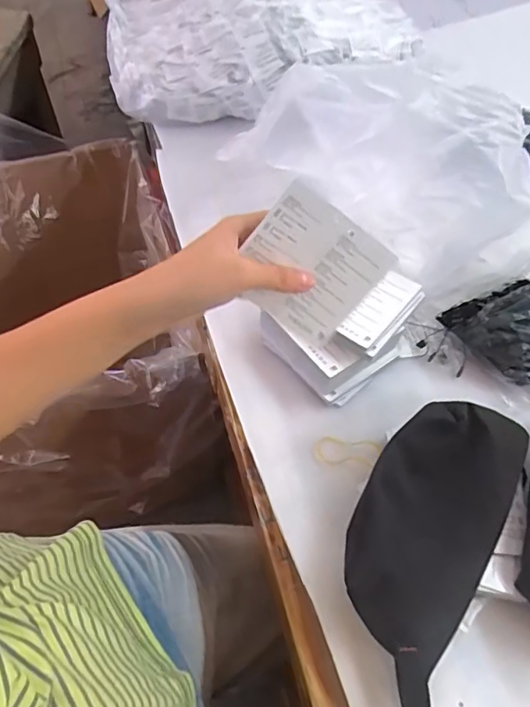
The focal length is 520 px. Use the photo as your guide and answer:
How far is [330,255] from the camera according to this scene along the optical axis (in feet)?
1.214

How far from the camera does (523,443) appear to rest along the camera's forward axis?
0.405 m

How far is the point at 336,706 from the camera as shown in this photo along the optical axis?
0.364 meters

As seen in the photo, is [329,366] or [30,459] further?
[30,459]

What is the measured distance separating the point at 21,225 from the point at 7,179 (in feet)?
0.271

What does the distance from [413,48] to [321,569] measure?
0.636 meters

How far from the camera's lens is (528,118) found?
0.640 m

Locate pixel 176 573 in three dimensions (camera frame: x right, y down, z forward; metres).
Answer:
(-0.079, 0.196, 0.461)

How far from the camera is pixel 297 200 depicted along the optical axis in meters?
0.338

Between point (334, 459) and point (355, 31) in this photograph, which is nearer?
point (334, 459)

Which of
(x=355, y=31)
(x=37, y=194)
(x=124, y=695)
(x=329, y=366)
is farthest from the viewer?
(x=37, y=194)

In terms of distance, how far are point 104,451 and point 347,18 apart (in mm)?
665

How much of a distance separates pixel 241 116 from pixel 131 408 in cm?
42.7

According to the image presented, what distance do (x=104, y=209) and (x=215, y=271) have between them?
648 mm

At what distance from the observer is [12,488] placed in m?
0.775

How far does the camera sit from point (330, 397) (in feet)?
1.544

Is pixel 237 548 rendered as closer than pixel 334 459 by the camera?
No

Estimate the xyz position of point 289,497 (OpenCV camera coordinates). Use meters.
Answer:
(0.020, 0.121, 0.438)

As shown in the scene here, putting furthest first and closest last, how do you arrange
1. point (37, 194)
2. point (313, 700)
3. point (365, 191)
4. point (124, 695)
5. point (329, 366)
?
point (37, 194) → point (365, 191) → point (329, 366) → point (313, 700) → point (124, 695)

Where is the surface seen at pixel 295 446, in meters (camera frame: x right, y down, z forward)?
(0.026, 0.082, 0.459)

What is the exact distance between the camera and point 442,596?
1.165 ft

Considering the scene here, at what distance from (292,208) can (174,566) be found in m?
0.330

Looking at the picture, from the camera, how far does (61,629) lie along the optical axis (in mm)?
333
